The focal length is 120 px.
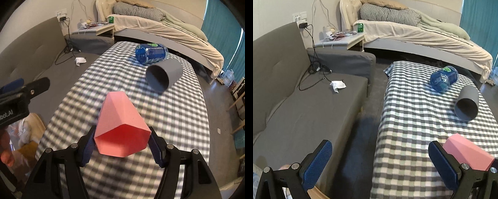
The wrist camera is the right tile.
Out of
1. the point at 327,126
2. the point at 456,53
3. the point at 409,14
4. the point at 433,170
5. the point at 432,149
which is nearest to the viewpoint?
the point at 432,149

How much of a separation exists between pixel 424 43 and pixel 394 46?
0.377 m

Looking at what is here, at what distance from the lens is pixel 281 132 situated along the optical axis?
421 mm

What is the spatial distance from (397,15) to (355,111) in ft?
4.488

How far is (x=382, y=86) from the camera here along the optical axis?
4.064 feet

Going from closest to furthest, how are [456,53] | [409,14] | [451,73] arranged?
[451,73] < [456,53] < [409,14]

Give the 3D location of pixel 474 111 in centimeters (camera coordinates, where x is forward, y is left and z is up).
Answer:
(23.4, -26.9, -2.5)

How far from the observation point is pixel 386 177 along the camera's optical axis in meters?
0.162

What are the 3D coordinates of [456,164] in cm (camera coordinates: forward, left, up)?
(6.3, -6.1, -4.8)

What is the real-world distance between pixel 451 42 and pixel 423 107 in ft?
4.405

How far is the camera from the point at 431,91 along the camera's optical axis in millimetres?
341

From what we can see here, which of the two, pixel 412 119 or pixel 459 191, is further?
pixel 412 119

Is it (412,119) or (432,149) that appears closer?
(432,149)

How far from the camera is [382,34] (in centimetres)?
129.0

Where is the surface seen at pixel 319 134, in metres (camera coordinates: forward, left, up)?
(0.447, 0.241, -0.145)

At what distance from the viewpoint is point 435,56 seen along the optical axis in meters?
1.263

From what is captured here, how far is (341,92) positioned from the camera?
64.2 cm

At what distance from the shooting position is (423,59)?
1702 mm

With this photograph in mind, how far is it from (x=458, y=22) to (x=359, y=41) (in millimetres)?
2576

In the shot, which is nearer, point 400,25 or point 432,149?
point 432,149

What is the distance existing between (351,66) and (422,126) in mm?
661

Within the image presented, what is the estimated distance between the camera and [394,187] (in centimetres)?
14.9

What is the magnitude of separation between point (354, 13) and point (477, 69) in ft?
6.025
